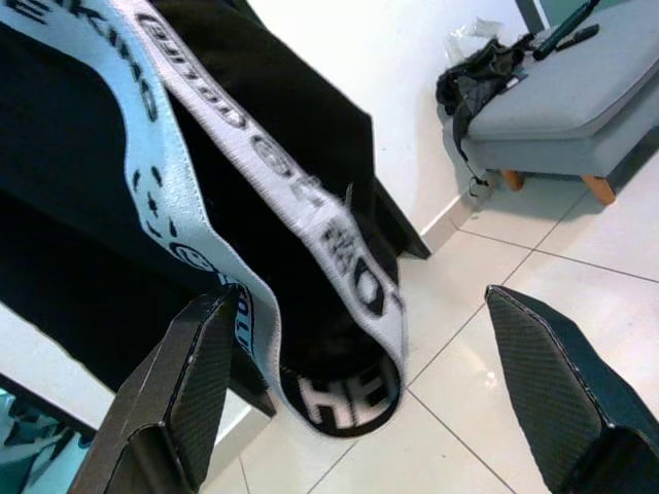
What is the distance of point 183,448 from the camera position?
0.072 m

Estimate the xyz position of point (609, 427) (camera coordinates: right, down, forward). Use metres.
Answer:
(0.045, 0.030, 0.066)

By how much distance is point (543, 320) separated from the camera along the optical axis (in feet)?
0.291

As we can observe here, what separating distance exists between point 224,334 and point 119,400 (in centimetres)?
2.8

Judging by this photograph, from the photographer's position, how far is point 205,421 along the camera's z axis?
82 mm

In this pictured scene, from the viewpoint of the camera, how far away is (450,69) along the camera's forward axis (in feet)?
3.973

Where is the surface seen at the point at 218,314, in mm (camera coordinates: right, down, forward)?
(-25, 16, 92)

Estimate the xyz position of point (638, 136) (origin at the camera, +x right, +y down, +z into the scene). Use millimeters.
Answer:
(730, -250, 977)

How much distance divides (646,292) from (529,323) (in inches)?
39.99

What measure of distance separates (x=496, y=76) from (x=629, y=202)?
472 millimetres

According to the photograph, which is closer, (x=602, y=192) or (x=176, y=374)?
(x=176, y=374)

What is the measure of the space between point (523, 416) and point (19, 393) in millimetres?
1334

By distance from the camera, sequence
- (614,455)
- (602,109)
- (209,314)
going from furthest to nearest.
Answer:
(602,109)
(209,314)
(614,455)

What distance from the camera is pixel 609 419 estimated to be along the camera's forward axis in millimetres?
67

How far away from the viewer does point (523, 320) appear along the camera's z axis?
0.094 meters

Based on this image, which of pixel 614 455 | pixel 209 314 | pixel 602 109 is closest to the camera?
pixel 614 455

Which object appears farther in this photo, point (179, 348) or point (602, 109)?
point (602, 109)

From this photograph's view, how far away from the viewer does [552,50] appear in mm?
1134

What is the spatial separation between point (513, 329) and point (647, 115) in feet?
3.798

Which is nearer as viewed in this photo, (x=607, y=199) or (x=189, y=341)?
(x=189, y=341)

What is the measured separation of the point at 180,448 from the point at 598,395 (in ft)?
0.236

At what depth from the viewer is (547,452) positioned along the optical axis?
8.1cm

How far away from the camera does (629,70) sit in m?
0.906
